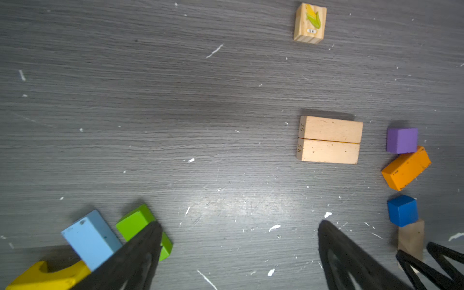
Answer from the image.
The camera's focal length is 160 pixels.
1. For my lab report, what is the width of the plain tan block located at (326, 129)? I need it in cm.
2.4 centimeters wide.
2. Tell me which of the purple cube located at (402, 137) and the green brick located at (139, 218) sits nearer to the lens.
The nearer one is the green brick.
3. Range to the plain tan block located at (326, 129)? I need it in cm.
The depth is 19.0 centimeters.
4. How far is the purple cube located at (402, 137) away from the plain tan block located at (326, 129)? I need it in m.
Around 0.106 meters.
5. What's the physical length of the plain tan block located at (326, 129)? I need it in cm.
7.8 centimeters or so.
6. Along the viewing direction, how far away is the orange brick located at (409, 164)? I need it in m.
0.212 meters from the camera.
